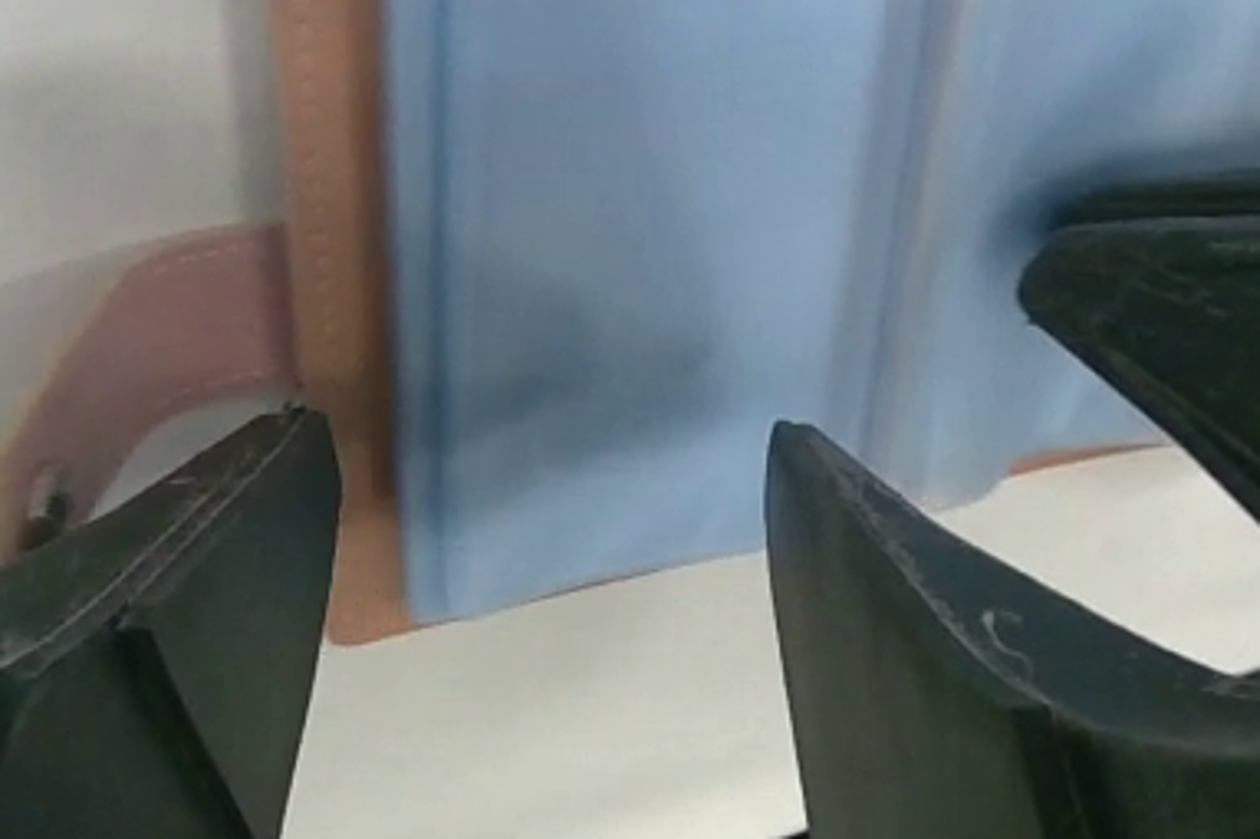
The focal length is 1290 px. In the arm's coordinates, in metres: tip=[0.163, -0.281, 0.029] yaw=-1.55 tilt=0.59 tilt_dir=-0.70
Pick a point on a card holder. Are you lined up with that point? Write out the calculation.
Card holder: at (741, 136)
Where the gripper would land: (501, 378)
Error right in the image ≈ 0.032 m
Error up in the image ≈ 0.027 m
Image right, in the arm's axes = (cos(yaw), sin(yaw)) = (cos(-1.55), sin(-1.55)) = (0.021, -1.000)
Image up, in the arm's axes = (-sin(yaw), cos(yaw)) = (1.000, 0.021)
Move = error right × image right + error up × image up = 0.032 × (0.021, -1.000) + 0.027 × (1.000, 0.021) = (0.028, -0.031) m
New position = tip + move = (0.163, -0.281) + (0.028, -0.031) = (0.191, -0.312) m
Distance to move = √(0.028² + (-0.031)²) = 0.042 m
Lined up (within 0.02 m)? 0.042 ≥ 0.02, so no
